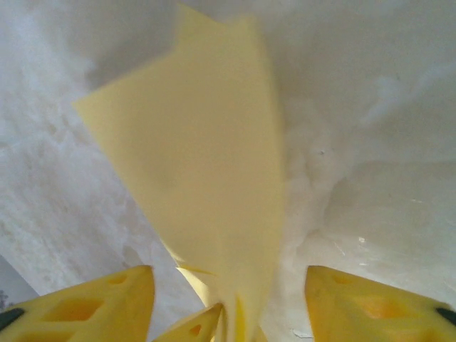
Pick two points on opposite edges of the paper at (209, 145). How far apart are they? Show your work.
Actual span ≈ 9.5 cm
Endpoints: (161, 59), (276, 263)
Span in the image = sqrt((276 - 161)^2 + (263 - 59)^2) = 234 px
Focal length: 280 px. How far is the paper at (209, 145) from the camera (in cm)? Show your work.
Distance from the camera = focal length * actual span / span in the image = 280 * 9.5 / 234 = 11.4 cm
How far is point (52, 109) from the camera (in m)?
0.160
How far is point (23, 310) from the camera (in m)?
0.063
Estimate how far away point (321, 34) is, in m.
0.070
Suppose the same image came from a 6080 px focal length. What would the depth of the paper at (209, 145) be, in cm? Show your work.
Distance from the camera = focal length * actual span / span in the image = 6080 * 9.5 / 234 = 246.8 cm
